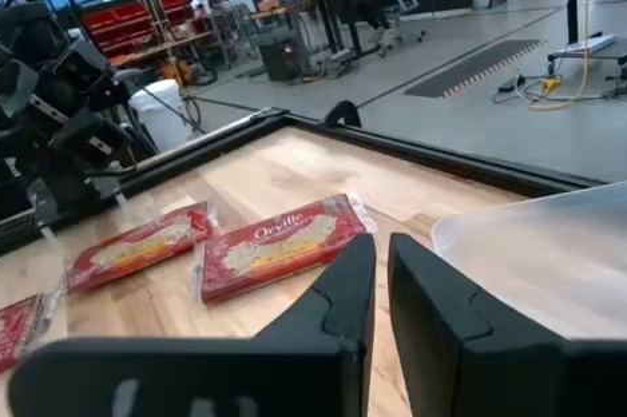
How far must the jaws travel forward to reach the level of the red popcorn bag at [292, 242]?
22.4 centimeters
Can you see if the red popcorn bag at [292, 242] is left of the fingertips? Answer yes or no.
yes
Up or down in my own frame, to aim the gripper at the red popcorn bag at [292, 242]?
down
